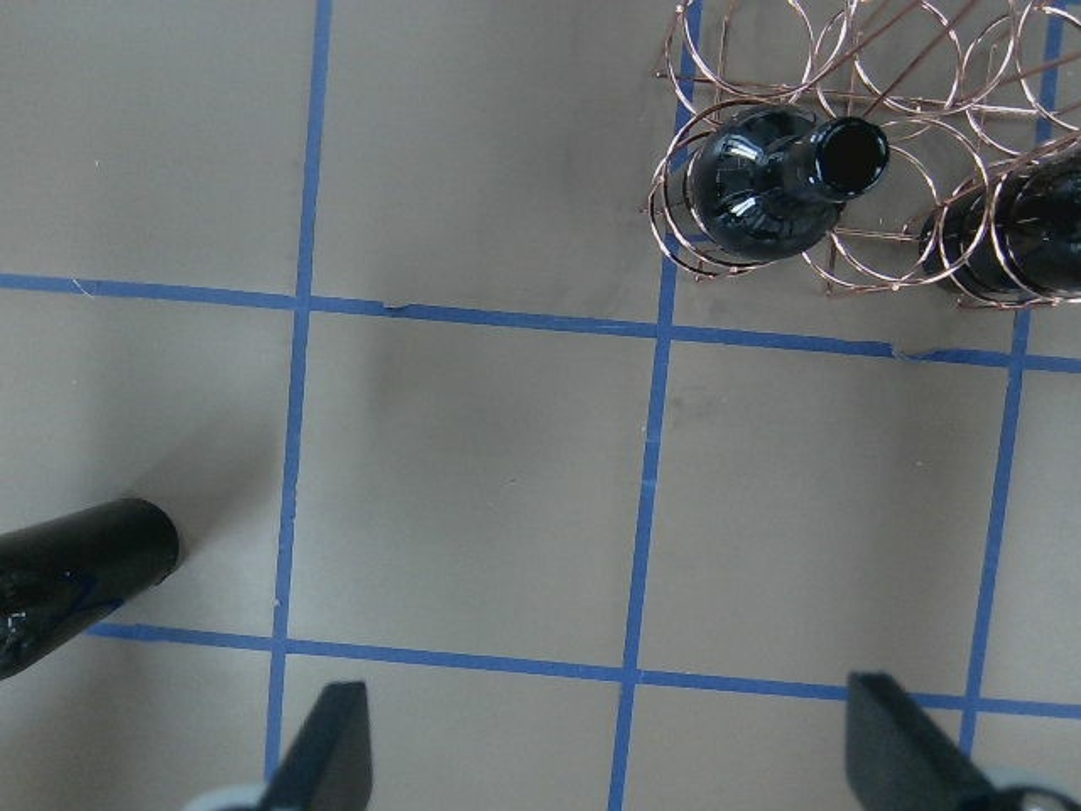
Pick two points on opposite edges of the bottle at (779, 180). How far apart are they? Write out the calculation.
Actual size ≈ 6.9 cm
Opposite edges: (724, 125), (829, 230)
Size in the image = √((829 − 724)² + (230 − 125)²) = 148 px
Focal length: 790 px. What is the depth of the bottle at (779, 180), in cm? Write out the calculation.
Distance from the camera = focal length × actual size ÷ size in the image = 790 × 6.9 ÷ 148 = 36.8 cm
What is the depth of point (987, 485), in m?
0.533
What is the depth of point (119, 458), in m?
0.541
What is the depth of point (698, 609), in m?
0.541
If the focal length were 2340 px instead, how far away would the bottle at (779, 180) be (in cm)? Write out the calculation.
Distance from the camera = focal length × actual size ÷ size in the image = 2340 × 6.9 ÷ 148 = 109.1 cm
